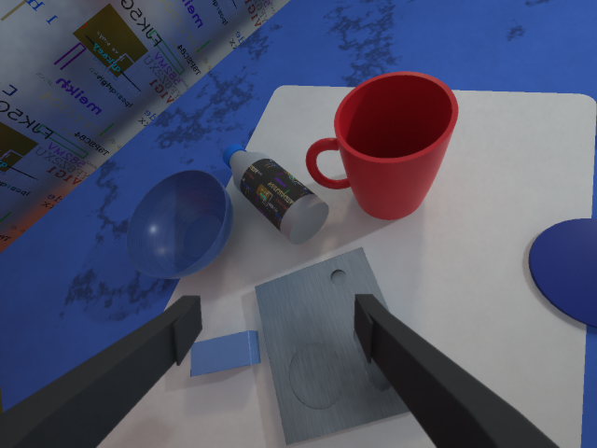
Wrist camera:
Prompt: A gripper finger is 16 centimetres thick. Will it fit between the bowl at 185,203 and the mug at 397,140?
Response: No.

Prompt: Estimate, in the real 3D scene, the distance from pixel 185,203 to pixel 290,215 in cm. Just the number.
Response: 17

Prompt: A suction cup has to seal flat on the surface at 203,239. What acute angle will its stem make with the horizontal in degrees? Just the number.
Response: 90

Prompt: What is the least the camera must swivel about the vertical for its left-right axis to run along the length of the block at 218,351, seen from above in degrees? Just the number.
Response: 11

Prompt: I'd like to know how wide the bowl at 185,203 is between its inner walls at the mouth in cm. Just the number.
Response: 12

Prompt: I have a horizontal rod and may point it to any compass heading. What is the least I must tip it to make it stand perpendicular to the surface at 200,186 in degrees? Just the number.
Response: 30

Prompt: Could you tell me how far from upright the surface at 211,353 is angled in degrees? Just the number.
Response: 90

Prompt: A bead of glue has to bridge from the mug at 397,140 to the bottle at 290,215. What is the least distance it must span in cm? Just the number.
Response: 1

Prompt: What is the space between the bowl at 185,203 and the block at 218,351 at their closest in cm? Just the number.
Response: 7

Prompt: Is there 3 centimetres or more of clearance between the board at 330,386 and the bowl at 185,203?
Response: Yes.

